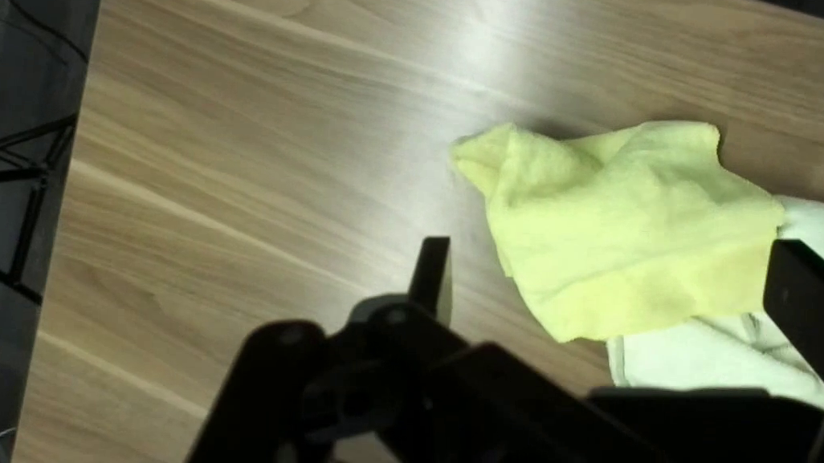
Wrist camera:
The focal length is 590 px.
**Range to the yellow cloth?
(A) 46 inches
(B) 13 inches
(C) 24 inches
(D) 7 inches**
B

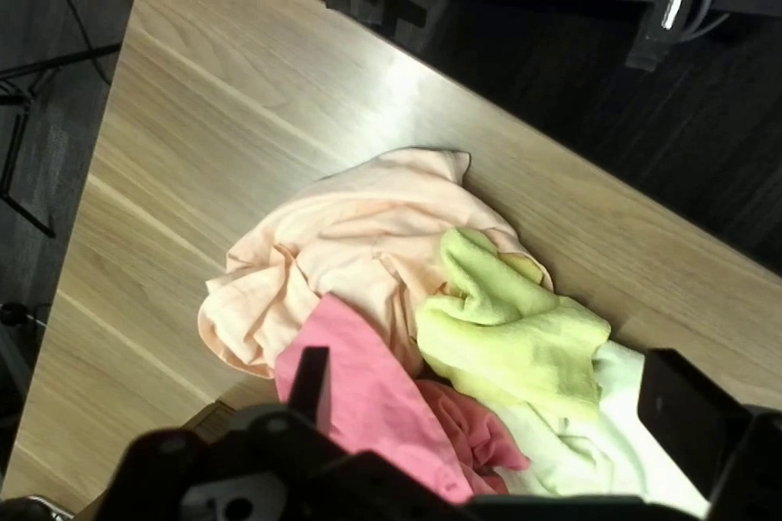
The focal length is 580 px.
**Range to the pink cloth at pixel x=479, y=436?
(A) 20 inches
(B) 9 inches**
A

